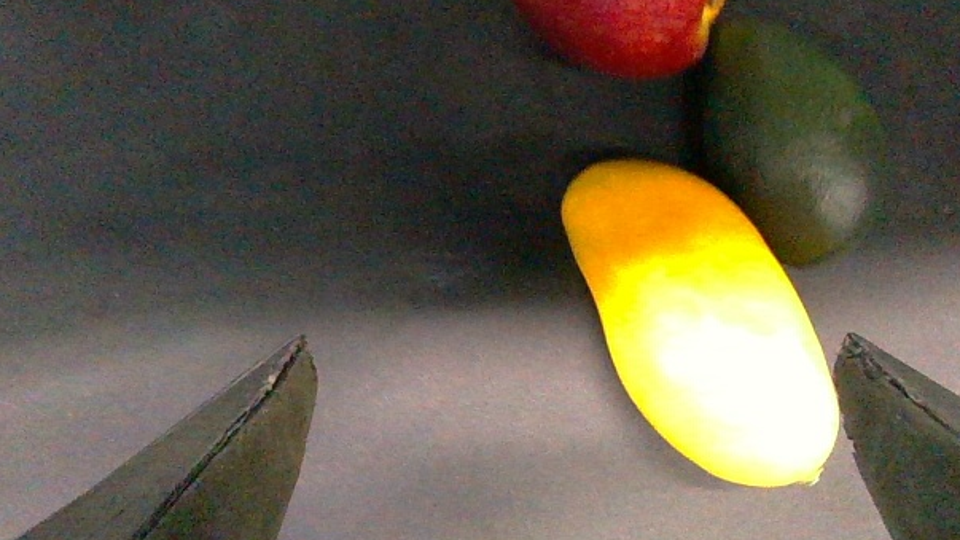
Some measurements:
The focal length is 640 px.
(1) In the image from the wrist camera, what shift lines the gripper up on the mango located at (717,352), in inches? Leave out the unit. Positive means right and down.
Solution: (2.1, 2.4)
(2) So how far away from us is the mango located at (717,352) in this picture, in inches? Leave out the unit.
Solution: 7.3
